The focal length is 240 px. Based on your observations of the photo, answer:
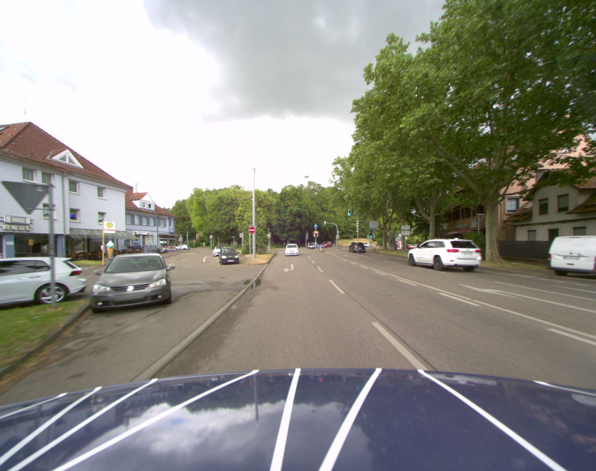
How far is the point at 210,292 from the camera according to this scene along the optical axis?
914 cm

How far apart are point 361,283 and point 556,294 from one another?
5.94 m

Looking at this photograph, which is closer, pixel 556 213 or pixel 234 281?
pixel 234 281

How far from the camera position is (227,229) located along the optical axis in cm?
6948

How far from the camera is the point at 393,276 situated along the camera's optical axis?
11463mm

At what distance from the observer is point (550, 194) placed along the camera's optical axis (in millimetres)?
19794

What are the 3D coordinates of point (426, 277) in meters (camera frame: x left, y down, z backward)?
(-5.95, 1.95, -11.01)

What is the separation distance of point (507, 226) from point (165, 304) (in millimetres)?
31233

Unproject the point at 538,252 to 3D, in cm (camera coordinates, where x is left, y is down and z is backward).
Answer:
(-1917, 136, -1898)

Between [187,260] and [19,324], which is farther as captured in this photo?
[187,260]

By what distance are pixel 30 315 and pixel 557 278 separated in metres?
19.4

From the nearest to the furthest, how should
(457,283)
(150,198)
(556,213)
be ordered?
(457,283)
(556,213)
(150,198)

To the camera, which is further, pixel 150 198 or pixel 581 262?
pixel 150 198

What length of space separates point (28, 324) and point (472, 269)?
15.3 metres

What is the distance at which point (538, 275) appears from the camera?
12.3 m

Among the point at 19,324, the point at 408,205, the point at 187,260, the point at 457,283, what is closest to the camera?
the point at 19,324

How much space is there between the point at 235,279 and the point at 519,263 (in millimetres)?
22544

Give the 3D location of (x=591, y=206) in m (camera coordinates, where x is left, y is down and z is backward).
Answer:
(-20.07, -1.94, -16.49)

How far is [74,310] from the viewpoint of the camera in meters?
6.30

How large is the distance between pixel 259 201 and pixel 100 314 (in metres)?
37.2

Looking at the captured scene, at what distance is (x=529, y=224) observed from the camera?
854 inches

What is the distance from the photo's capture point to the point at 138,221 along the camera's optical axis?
4067 cm

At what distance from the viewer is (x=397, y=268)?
49.3ft
